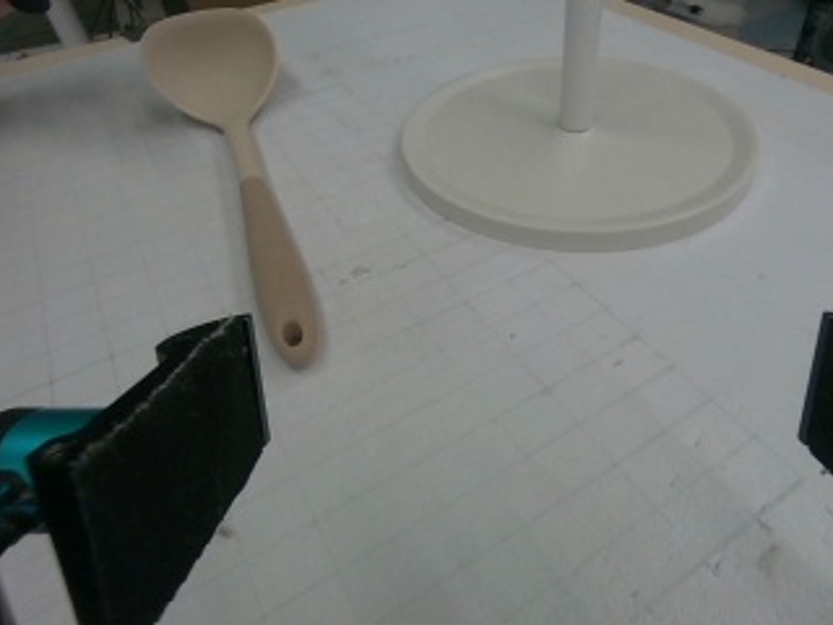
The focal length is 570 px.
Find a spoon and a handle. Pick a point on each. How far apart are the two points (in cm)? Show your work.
Spoon: pixel (209, 48), depth: about 39.3 cm
Handle: pixel (282, 285), depth: about 24.6 cm
Gap across the image: about 20.0 cm
Depth gap = 39.3 - 24.6 = 14.7 cm
Distance = sqrt(gap across the image^2 + depth gap^2) = sqrt(20.0^2 + 14.7^2) = 24.8 cm
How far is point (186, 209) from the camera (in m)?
0.32
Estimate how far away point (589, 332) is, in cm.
23.8
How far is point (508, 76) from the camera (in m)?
0.40
